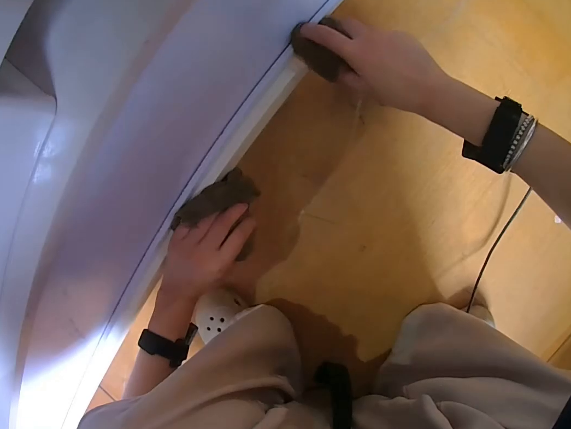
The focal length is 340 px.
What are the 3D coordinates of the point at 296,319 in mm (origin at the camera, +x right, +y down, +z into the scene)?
(20, 175, 544)

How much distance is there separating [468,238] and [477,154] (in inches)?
9.60

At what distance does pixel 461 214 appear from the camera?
475 millimetres

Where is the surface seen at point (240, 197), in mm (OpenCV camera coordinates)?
(-50, -19, 376)

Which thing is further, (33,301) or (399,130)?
(399,130)

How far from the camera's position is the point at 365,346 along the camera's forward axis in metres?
0.521

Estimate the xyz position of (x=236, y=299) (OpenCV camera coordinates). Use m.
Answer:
(-0.078, 0.134, 0.522)

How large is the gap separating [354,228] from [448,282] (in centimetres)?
18.0

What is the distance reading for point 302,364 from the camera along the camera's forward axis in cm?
54.0

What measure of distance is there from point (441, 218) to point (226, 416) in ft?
1.356

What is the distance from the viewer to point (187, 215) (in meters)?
0.349

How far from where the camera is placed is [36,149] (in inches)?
6.24

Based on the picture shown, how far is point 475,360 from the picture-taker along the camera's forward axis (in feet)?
0.873

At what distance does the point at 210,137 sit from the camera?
32.8 centimetres

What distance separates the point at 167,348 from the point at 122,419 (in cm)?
17.6

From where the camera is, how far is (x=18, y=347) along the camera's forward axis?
0.617 ft

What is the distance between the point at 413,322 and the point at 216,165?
35.0cm

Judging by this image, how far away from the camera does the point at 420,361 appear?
0.365 meters

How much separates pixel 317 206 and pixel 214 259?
0.219 meters
